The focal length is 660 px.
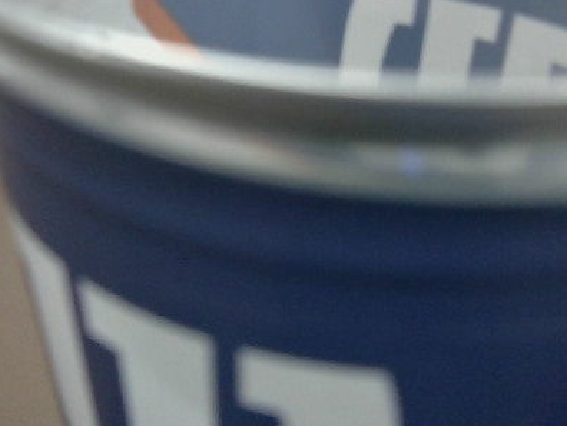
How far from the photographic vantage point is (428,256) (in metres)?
0.101

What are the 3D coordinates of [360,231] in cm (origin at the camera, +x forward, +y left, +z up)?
(9.7, -1.1, -0.3)

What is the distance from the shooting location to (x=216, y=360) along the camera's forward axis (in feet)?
0.347

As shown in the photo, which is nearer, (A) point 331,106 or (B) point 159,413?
(A) point 331,106

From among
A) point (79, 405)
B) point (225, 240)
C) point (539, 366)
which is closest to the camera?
point (225, 240)

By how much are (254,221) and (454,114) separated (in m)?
0.033

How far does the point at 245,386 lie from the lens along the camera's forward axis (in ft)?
0.349

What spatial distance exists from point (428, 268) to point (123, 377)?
57 mm

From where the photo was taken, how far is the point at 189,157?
0.098 meters

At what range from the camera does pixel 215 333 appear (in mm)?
104

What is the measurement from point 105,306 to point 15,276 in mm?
236

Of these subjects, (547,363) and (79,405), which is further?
(79,405)

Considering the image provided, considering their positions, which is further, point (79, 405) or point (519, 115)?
point (79, 405)

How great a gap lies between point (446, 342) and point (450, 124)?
3.4 cm

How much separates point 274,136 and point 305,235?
1.5cm

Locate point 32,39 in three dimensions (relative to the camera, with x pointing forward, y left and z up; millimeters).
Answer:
(105, 41, 28)

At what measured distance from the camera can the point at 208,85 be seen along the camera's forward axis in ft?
0.319

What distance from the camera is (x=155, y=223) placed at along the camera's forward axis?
103mm

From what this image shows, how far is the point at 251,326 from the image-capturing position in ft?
0.331

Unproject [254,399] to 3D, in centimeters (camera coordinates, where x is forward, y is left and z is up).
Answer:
(10.7, 0.5, -2.9)

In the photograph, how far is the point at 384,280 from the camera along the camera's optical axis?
0.327 ft

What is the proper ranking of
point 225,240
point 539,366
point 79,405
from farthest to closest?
point 79,405
point 539,366
point 225,240

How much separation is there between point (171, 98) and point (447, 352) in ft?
0.190
